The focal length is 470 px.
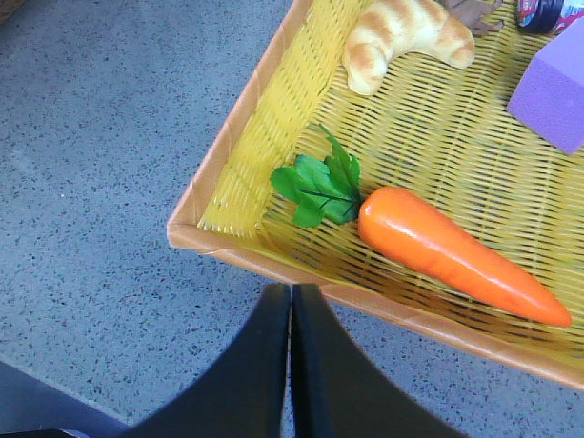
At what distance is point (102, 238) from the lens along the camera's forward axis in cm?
32.1

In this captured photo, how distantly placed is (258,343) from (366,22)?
332 mm

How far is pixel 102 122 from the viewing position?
1.181ft

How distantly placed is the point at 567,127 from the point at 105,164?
335mm

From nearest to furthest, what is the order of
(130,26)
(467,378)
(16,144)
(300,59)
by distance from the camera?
(467,378), (300,59), (16,144), (130,26)

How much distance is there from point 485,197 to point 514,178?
0.099 ft

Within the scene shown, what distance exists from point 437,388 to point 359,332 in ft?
0.180

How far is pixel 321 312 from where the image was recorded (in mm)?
97

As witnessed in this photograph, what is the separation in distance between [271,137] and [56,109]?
18.0 centimetres

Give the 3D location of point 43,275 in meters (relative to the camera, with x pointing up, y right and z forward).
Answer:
(-0.037, -0.162, 0.309)

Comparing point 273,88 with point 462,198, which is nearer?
point 273,88

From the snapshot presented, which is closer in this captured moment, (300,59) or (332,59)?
(300,59)

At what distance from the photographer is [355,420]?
0.204 ft

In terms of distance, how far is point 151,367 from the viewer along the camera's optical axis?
28.7 centimetres

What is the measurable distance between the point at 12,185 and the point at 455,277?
307 millimetres

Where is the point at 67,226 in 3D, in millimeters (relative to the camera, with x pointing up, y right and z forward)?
(-5, -154, 324)

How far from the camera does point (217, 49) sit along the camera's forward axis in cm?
39.5

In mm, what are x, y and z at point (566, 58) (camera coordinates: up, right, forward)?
(109, 187, 320)

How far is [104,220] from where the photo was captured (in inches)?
12.88

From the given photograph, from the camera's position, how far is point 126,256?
0.317 m

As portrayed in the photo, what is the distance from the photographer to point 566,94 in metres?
0.322

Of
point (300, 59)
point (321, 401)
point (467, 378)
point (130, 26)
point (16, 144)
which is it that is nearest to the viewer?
point (321, 401)

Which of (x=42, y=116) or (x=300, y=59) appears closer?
(x=300, y=59)
